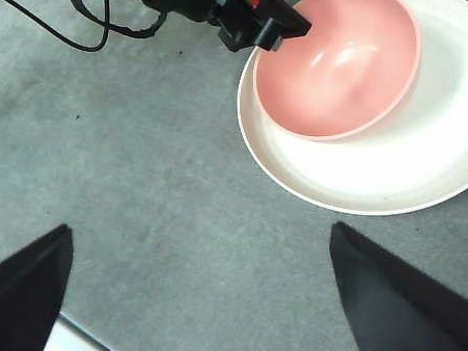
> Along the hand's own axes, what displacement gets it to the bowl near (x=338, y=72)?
Right: 4.5 inches, down: 1.0 inches, forward: 10.8 inches.
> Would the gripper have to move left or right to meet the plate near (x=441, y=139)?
Right.
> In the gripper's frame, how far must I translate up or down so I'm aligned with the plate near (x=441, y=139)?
Down: 2.3 inches.
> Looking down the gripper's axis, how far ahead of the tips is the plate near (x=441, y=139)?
8.1 inches.
